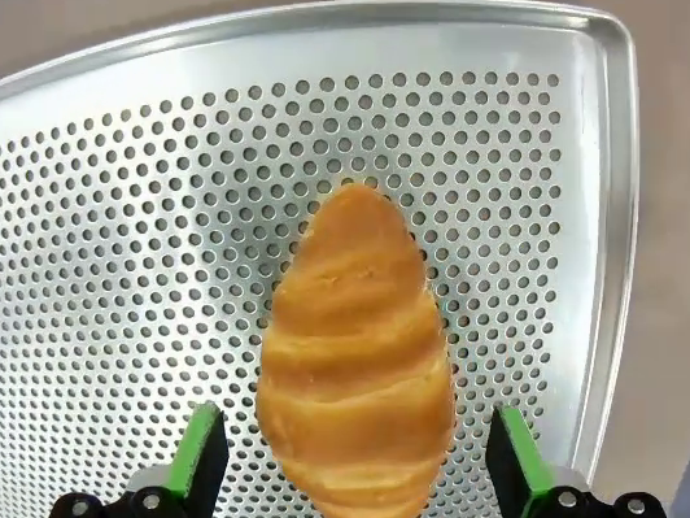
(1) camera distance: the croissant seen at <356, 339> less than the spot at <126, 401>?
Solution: Yes
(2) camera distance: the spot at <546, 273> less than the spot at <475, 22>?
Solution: No
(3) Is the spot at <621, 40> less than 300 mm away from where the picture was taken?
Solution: Yes
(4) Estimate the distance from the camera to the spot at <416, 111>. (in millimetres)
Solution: Depth: 156 mm.
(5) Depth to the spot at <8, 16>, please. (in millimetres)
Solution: 142 mm from the camera.
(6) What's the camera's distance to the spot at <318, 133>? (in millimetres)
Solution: Its depth is about 158 mm.
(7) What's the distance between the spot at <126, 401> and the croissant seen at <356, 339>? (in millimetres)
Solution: Around 120 mm.
